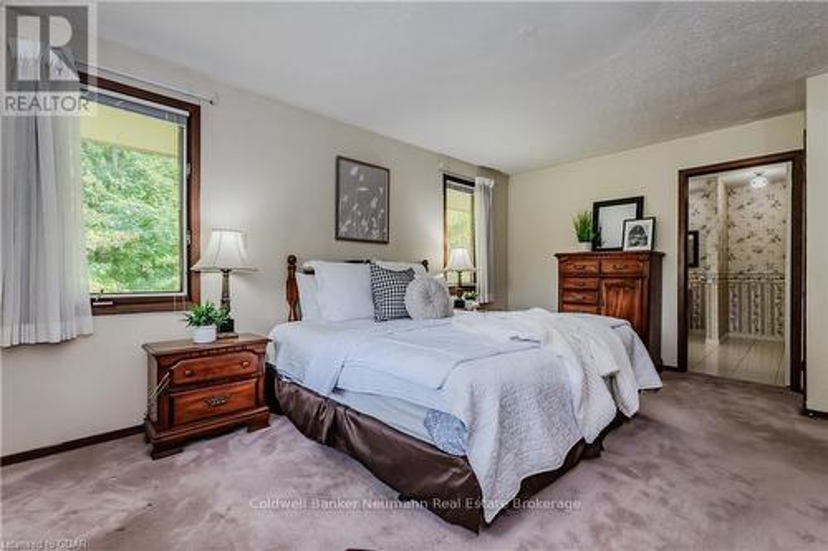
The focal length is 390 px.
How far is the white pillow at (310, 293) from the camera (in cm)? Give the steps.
Opposite edges: (305, 274), (311, 320)
True size ≈ 37.6 cm
Size in pixels = √((311 - 305)² + (320 - 274)²) = 46 px
Distance = focal length × true size / size in pixels = 390 × 37.6 / 46 = 318.8 cm
